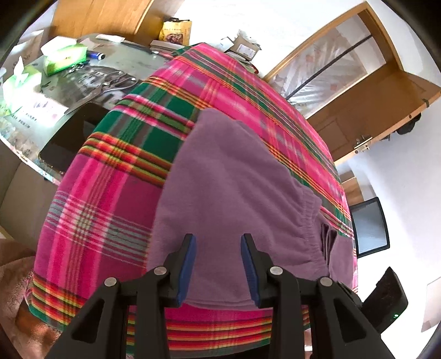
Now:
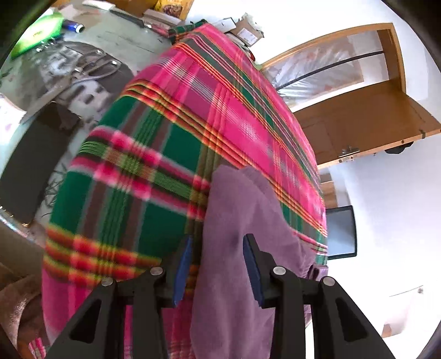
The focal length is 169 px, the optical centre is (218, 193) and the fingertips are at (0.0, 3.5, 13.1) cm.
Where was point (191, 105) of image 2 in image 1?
[187, 88]
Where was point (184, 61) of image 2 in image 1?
[181, 66]
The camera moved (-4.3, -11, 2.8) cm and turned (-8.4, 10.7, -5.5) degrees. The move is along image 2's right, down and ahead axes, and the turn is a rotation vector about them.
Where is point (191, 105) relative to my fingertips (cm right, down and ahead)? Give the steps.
Match in image 1: (187, 88)
Lens distortion: too large to triangulate
Depth ≈ 16.3 cm
Right of the camera ≈ -3.0 cm
Down from the camera ≈ -9.4 cm
Offset = (right, down, depth) - fingertips = (-3.0, -9.4, 16.3) - (0.0, 3.5, 13.1) = (-3.0, -12.9, 3.2) cm
Between the fingers? no
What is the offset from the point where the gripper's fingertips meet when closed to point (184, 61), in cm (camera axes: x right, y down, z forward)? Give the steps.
Match in image 1: (181, 66)
Lens distortion: too large to triangulate
Depth ≈ 16.9 cm
Right of the camera ≈ -4.5 cm
Down from the camera ≈ -17.4 cm
Offset = (right, down, depth) - fingertips = (-4.5, -17.4, 16.9) - (0.0, 3.5, 13.1) = (-4.5, -20.9, 3.8) cm
Between the fingers? no
